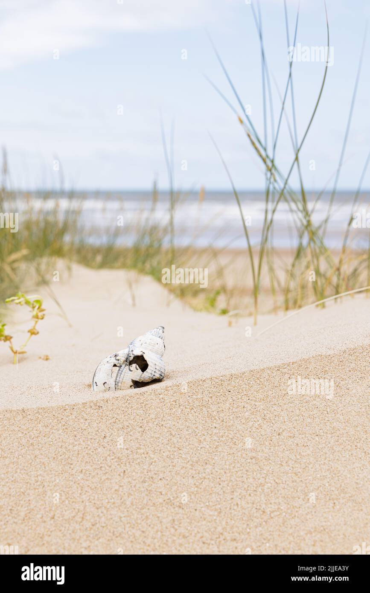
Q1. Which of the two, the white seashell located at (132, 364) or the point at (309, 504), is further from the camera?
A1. white seashell located at (132, 364)

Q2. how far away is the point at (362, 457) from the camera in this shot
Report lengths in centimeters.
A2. 61.1

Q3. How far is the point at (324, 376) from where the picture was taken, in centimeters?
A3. 66.8

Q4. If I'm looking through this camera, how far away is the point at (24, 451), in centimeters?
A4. 62.5

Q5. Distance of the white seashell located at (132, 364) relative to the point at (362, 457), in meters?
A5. 0.199

